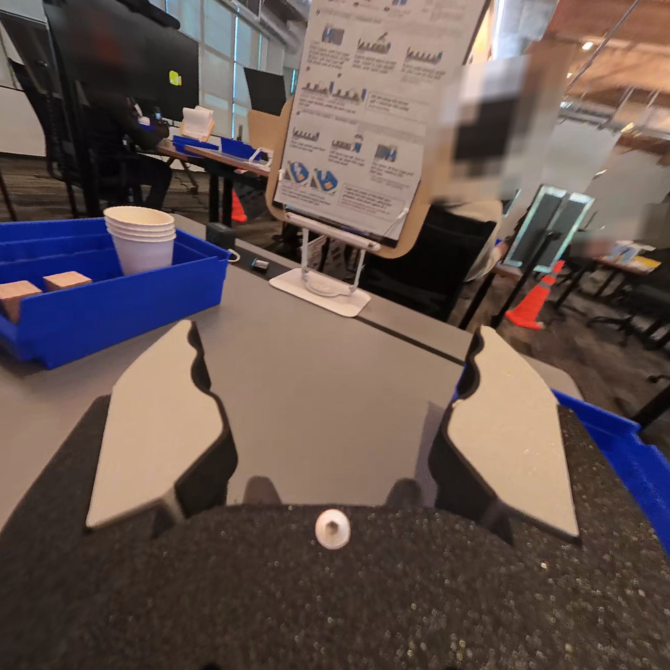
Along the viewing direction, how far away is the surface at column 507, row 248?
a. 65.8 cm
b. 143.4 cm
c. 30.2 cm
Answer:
b. 143.4 cm
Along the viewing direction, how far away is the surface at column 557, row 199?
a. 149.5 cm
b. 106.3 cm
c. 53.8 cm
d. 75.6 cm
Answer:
b. 106.3 cm
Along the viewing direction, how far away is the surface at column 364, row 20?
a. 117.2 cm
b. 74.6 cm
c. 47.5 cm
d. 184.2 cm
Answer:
c. 47.5 cm
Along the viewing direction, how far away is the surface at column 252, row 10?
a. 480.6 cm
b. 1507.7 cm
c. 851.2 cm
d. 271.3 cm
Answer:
a. 480.6 cm
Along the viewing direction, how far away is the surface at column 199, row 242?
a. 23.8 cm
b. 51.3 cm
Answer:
b. 51.3 cm
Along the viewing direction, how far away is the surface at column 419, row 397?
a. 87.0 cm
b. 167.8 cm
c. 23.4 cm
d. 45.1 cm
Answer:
d. 45.1 cm
